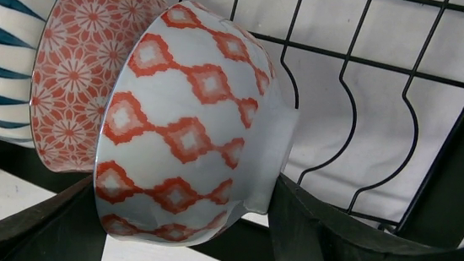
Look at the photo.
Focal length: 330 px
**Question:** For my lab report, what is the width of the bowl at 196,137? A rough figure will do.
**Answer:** ~68 millimeters

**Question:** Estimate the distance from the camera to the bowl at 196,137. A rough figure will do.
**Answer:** ~110 millimeters

